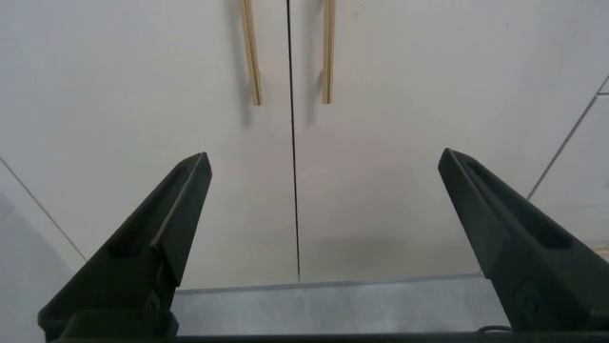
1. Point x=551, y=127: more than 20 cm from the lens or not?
yes
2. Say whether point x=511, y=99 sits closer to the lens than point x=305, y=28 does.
no
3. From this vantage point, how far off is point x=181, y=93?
33.3 cm
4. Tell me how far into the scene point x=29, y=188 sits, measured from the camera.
41.2 cm
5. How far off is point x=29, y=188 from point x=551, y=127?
70.7 cm
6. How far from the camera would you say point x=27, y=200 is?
42.6 cm
